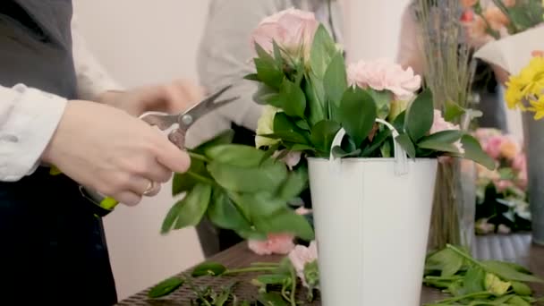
In the real world which is larger: the scissors at pixel (173, 137) or the pink carnation at pixel (385, 78)?
a. the scissors b. the pink carnation
-> a.
For my lab report, what is the width of the green leaf at pixel (255, 174)?
a. 3.4cm b. 1.7cm
-> a.
Report the point-to-point distance between the green leafy branch at pixel (238, 191) and the scissors at pixel (173, 137).
a. 9.6cm b. 14.7cm
-> a.
